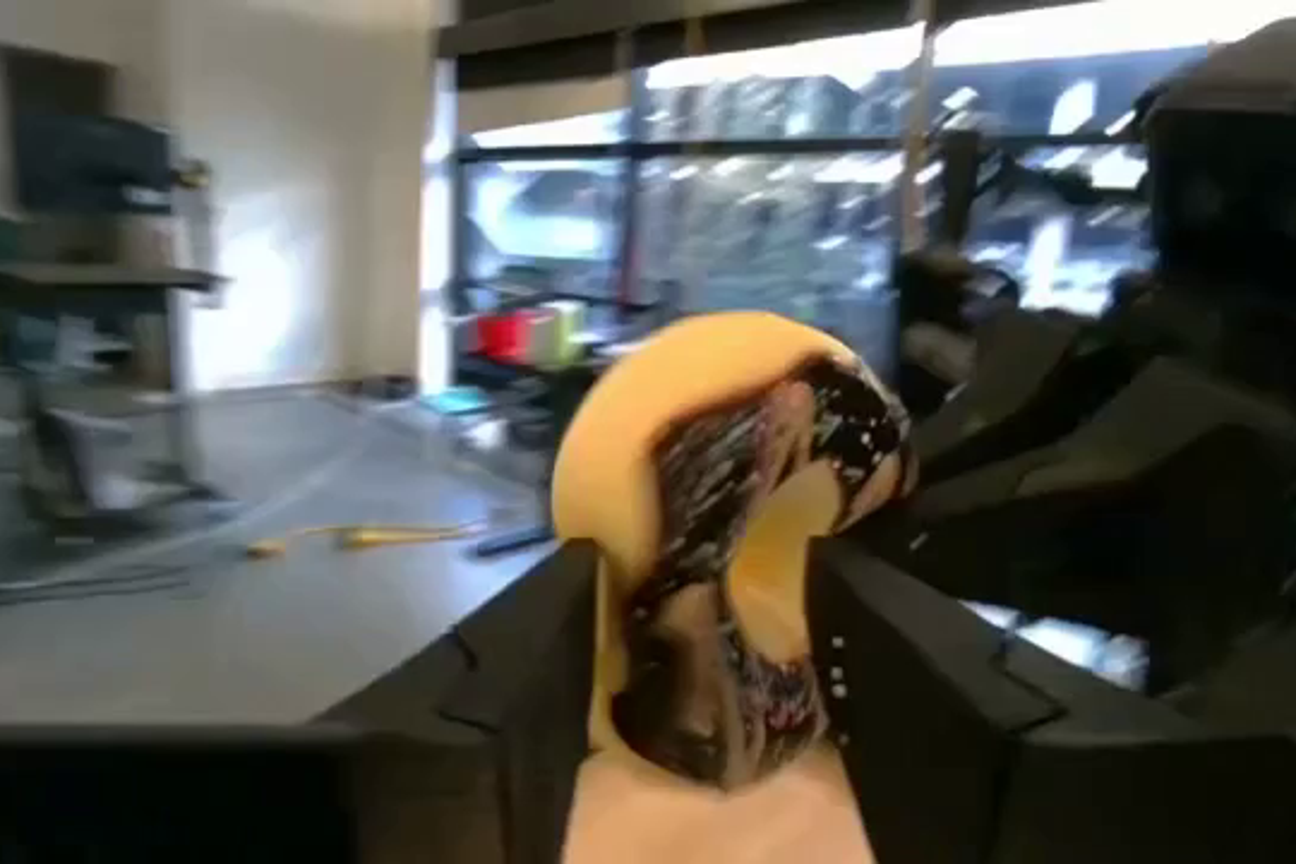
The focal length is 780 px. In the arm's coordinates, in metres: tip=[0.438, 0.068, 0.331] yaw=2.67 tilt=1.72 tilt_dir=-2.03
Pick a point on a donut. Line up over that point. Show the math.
Donut: at (728, 531)
Where the gripper would land: (709, 574)
Error right in the image: about 0.002 m
Error up in the image: about 0.004 m
Image right, in the arm's axes = (cos(yaw), sin(yaw)) = (cos(2.67), sin(2.67)) = (-0.891, 0.454)
Image up, in the arm's axes = (-sin(yaw), cos(yaw)) = (-0.454, -0.891)
Move = error right * image right + error up * image up = 0.002 * (-0.891, 0.454) + 0.004 * (-0.454, -0.891) = (-0.004, -0.003) m
Target = tip + move = (0.438, 0.068) + (-0.004, -0.003) = (0.434, 0.065) m
Length of the move = sqrt((-0.004)^2 + (-0.003)^2) = 0.005 m
Lined up before the move (within 0.02 m)? 0.005 < 0.02, so yes
